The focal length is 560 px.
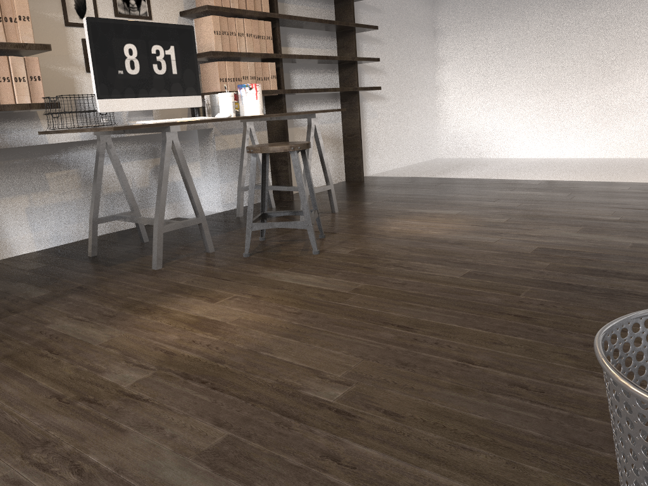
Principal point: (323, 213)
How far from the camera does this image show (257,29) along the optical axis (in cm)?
380

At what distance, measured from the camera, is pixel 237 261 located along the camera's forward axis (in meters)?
2.64

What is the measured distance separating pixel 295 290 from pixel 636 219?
187 centimetres

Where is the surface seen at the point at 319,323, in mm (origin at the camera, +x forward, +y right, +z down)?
(1798, -15, 353)

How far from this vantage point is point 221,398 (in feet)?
4.50

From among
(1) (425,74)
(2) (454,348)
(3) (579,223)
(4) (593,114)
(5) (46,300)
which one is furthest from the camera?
(1) (425,74)

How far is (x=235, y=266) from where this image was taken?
254cm

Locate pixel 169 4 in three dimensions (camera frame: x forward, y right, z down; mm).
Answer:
(3537, -973, -1323)

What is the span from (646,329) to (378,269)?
1578mm

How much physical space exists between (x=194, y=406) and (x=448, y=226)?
1979 millimetres

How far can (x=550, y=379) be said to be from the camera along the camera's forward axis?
1348mm

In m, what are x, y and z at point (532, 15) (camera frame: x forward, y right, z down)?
(5.64, 2.10, -1.99)

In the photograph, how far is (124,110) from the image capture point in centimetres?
282

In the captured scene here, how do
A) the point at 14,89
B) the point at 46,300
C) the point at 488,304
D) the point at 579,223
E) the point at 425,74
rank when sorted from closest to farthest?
the point at 488,304 < the point at 46,300 < the point at 14,89 < the point at 579,223 < the point at 425,74

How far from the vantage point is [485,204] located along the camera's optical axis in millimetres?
3551

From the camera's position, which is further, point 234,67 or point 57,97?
point 234,67

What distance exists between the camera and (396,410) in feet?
4.14

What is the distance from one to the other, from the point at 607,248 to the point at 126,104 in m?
2.36

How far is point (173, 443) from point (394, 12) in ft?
17.1

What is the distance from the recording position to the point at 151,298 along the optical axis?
7.13 feet

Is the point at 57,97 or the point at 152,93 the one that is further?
the point at 152,93

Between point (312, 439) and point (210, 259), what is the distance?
1635mm

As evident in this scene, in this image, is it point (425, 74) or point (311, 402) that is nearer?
point (311, 402)
